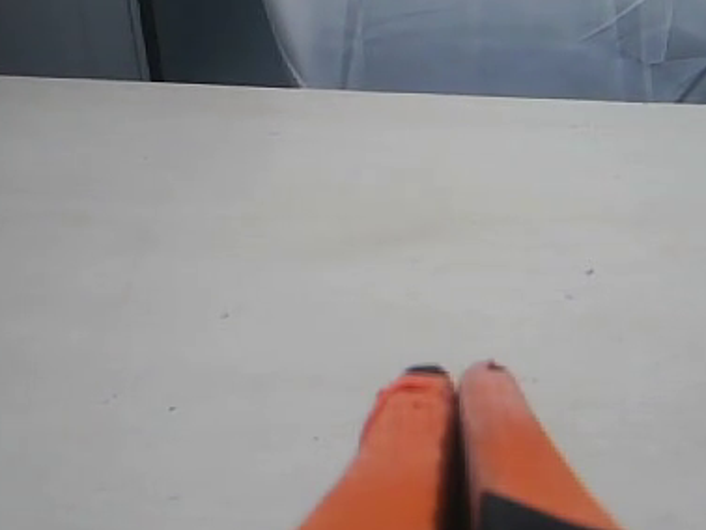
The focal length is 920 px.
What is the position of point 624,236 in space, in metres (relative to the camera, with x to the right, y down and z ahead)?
(0.153, -0.016, 0.506)

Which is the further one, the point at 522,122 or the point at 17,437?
the point at 522,122

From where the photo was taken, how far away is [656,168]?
1.881 ft

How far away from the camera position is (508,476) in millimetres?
89

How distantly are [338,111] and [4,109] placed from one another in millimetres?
230

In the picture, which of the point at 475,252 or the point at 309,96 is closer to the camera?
the point at 475,252

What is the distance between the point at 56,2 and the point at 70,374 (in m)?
0.737

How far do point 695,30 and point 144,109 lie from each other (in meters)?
0.436

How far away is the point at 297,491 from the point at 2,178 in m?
0.319

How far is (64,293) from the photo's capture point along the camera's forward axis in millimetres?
475

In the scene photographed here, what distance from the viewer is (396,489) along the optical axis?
0.285 ft

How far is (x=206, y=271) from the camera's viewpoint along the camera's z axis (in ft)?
1.604

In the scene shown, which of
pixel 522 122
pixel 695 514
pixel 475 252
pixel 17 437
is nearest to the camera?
pixel 695 514

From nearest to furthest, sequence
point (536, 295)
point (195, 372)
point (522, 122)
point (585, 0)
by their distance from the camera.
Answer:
point (195, 372)
point (536, 295)
point (522, 122)
point (585, 0)

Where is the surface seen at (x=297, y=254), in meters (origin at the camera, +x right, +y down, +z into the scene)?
(-0.029, -0.006, 0.498)

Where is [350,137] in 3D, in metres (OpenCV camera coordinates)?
(-0.002, -0.086, 0.620)

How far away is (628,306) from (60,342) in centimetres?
27.0

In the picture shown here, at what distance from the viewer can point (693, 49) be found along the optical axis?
2.385 feet

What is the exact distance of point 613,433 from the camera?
14.87 inches

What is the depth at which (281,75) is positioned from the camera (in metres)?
0.787

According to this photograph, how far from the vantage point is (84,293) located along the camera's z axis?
0.474m

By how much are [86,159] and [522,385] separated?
32.9 cm

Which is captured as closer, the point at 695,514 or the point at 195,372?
the point at 695,514
